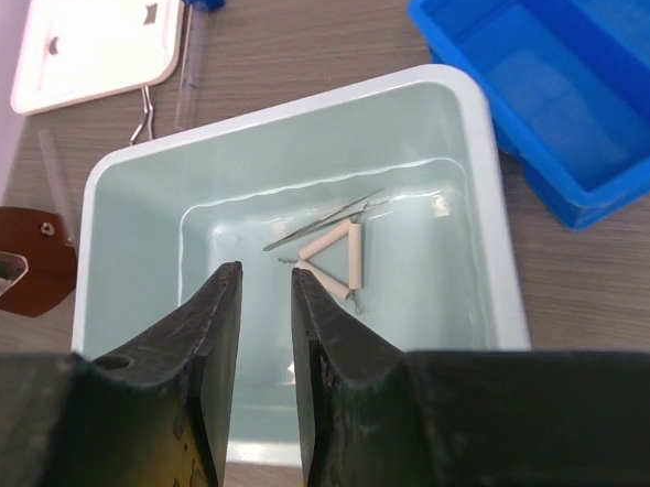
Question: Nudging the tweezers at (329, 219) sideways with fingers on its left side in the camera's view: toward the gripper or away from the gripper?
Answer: away from the gripper

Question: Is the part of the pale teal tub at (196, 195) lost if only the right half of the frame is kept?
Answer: yes

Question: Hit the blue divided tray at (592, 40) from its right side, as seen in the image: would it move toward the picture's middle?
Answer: yes

